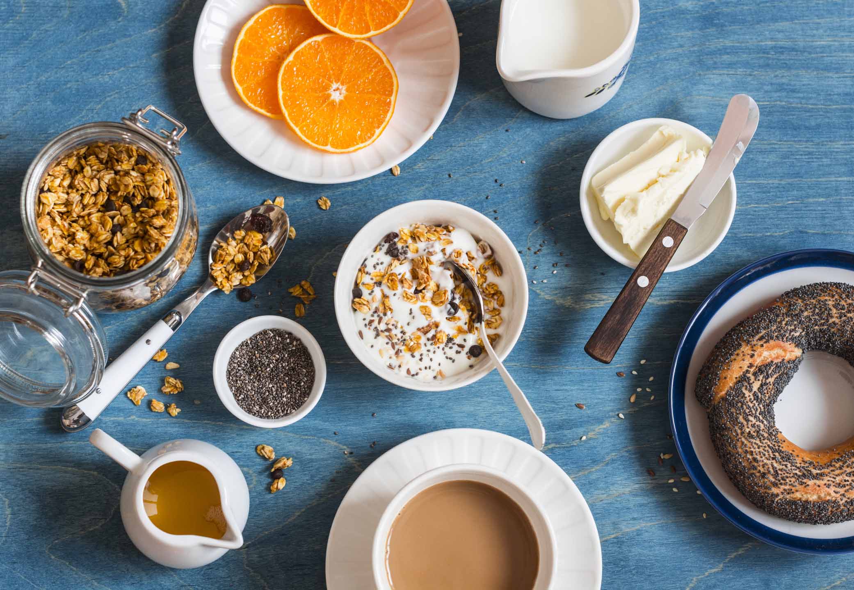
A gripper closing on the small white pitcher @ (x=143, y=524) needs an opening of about 0.076 m.
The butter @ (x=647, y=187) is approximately 0.049 m in width.
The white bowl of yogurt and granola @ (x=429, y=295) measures 0.121 m across.
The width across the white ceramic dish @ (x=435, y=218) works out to 0.119 m.
